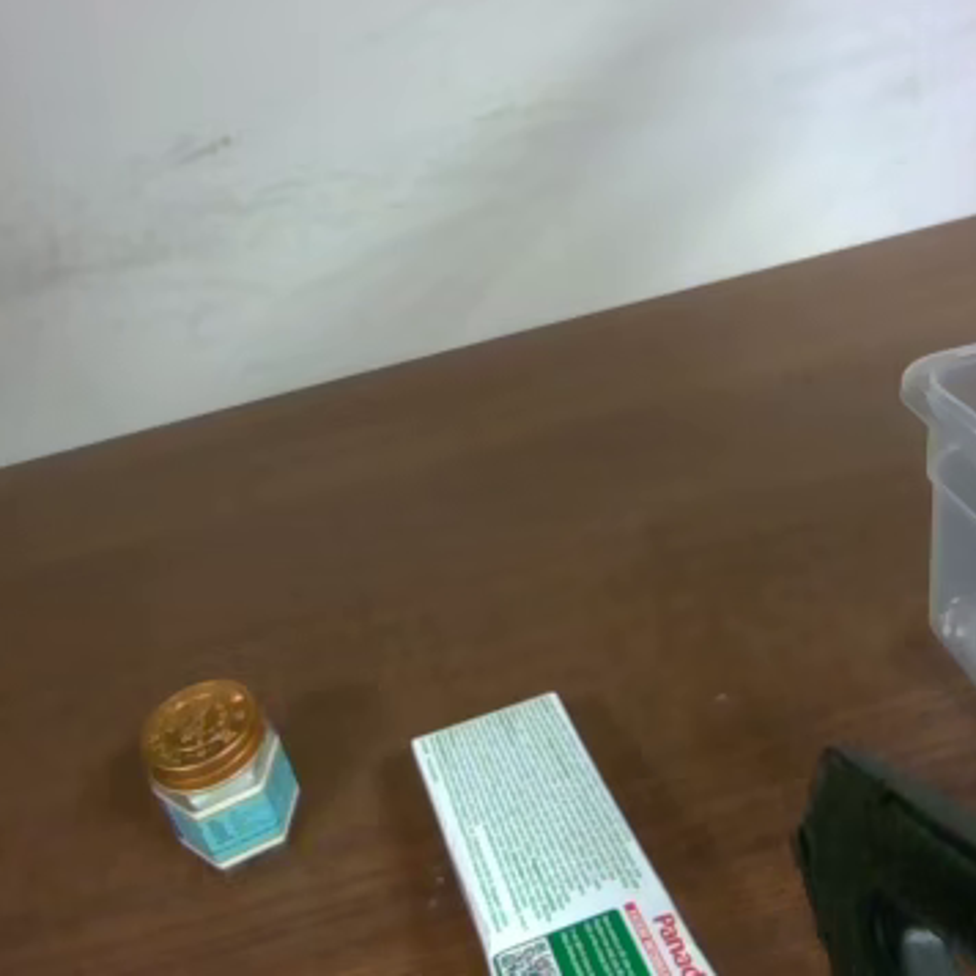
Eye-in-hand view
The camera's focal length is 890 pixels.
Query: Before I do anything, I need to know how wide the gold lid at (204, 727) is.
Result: 3.9 centimetres wide.
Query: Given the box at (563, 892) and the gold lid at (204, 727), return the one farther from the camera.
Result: It would be the gold lid.
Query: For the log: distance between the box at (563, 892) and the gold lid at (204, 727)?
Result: 12.1 centimetres or so.
